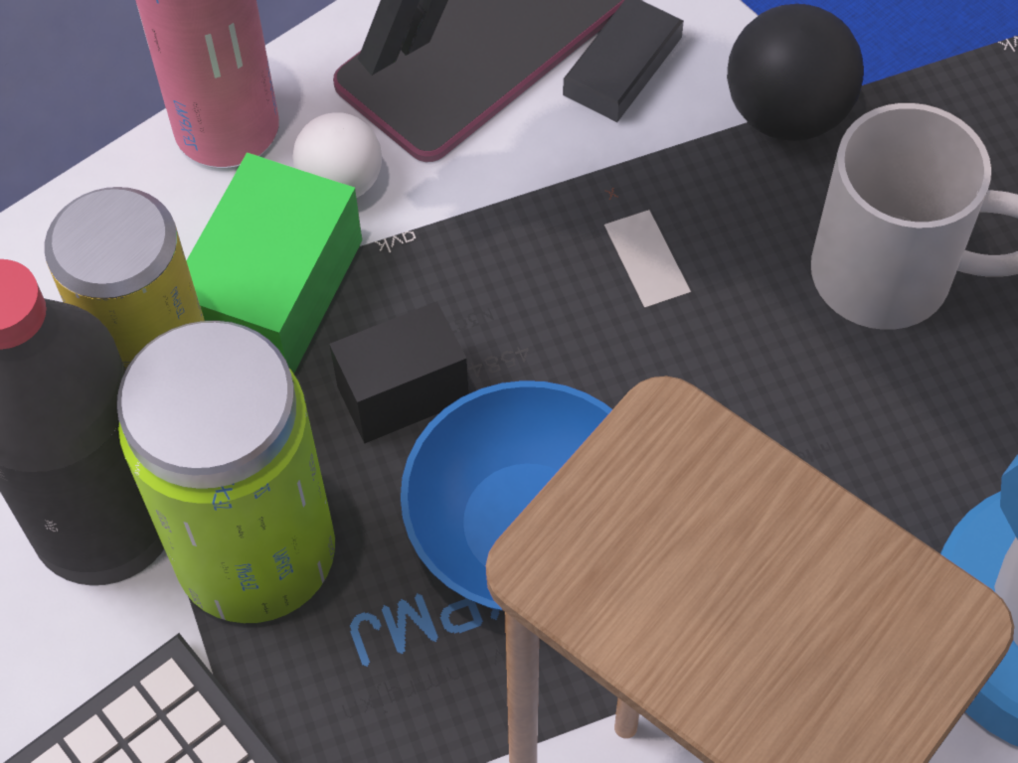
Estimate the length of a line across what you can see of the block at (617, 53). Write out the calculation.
True span: about 3.5 cm
Opposite edges: (596, 37), (649, 77)
Span in pixels = sqrt((649 - 596)^2 + (77 - 37)^2) = 66 px
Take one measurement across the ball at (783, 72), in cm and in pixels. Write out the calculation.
True span: about 6.5 cm
Opposite edges: (727, 72), (863, 72)
Span in pixels = 863 - 727 = 136 px
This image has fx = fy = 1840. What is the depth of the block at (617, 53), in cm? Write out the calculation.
Distance = focal length * true span / span in pixels = 1840 * 3.5 / 66 = 97.6 cm
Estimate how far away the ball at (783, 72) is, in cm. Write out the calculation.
Distance = focal length * true span / span in pixels = 1840 * 6.5 / 136 = 87.9 cm
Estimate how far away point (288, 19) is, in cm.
139.8
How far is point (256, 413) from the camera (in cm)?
67.9
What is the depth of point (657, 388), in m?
0.522
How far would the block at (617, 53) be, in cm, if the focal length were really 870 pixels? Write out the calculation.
Distance = focal length * true span / span in pixels = 870 * 3.5 / 66 = 46.1 cm
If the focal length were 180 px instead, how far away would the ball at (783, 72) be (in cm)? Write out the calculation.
Distance = focal length * true span / span in pixels = 180 * 6.5 / 136 = 8.6 cm
